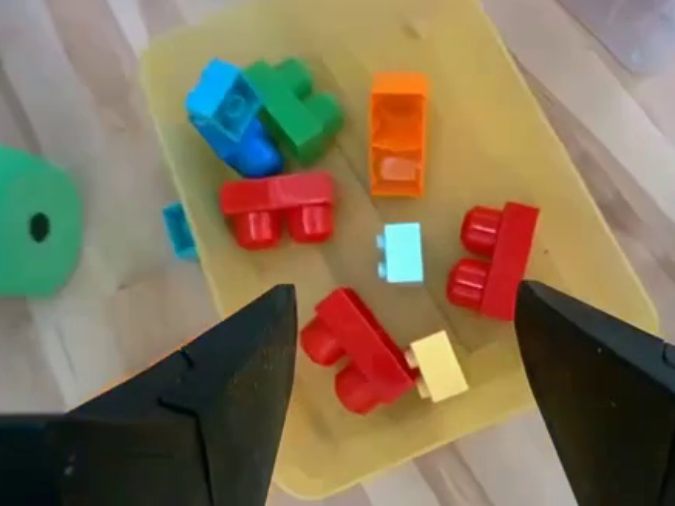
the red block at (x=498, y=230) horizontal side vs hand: right
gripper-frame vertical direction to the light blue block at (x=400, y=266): down
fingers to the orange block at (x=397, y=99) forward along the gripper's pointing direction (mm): 182
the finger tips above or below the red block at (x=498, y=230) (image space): below
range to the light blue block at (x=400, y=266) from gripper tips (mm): 161
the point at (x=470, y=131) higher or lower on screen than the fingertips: higher
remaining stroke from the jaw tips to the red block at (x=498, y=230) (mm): 162
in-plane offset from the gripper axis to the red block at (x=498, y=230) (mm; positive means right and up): 58, -43
